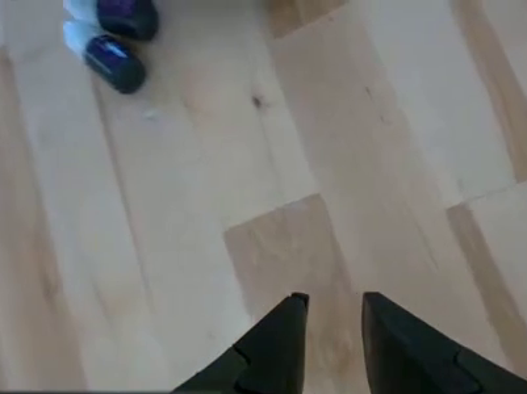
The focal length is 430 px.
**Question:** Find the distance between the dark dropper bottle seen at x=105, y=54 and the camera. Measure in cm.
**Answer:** That's 19.4 centimetres.

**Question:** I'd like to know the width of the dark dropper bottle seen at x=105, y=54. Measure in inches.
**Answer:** I'd estimate 0.7 inches.

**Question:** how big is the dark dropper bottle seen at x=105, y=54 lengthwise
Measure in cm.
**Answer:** It's about 4.9 centimetres long.

